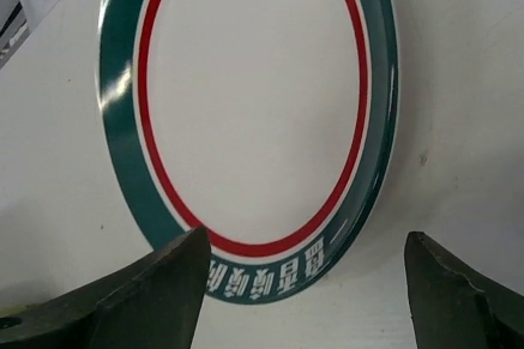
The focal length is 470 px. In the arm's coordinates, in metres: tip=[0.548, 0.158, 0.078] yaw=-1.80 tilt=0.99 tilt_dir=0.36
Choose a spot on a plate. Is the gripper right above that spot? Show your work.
Plate: at (247, 78)
Going straight down, the gripper lands at: (357, 230)
Gap right in the picture ≈ -0.074 m
Gap up in the picture ≈ 0.060 m
Picture right, in the arm's axes = (cos(yaw), sin(yaw)) = (cos(-1.80), sin(-1.80)) = (-0.227, -0.974)
Picture up, in the arm's axes = (-sin(yaw), cos(yaw)) = (0.974, -0.227)
Move = gap right · picture right + gap up · picture up = -0.074 · (-0.227, -0.974) + 0.060 · (0.974, -0.227) = (0.075, 0.058) m
Target = tip + move = (0.548, 0.158) + (0.075, 0.058) = (0.623, 0.216) m
Distance to move = √(0.075² + 0.058²) = 0.095 m
Lined up (within 0.02 m)? 0.095 ≥ 0.02, so no
